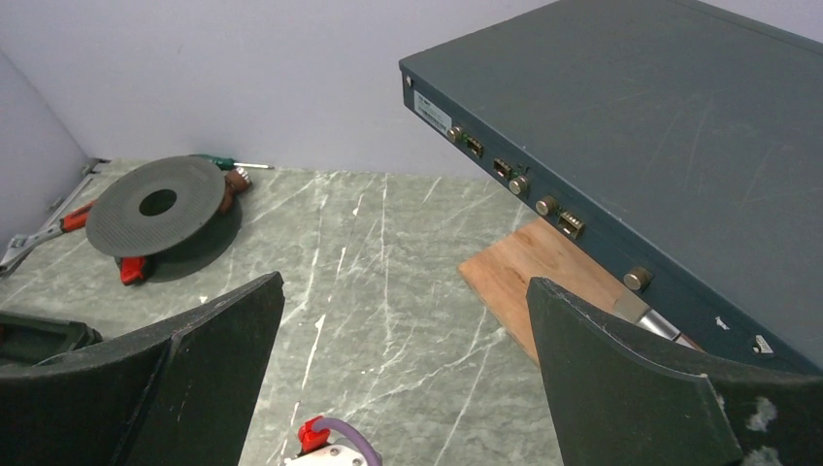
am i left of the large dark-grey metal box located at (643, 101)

Yes

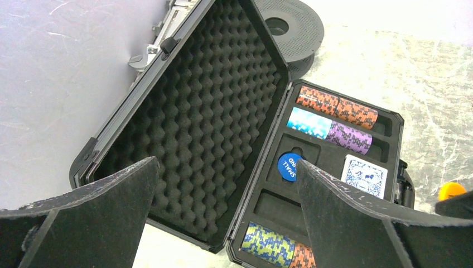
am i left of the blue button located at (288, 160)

Yes

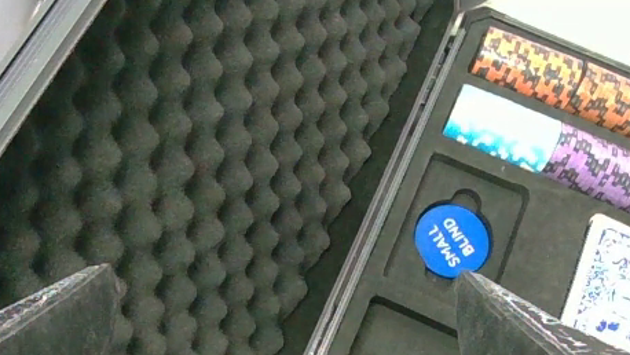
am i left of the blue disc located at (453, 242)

Yes

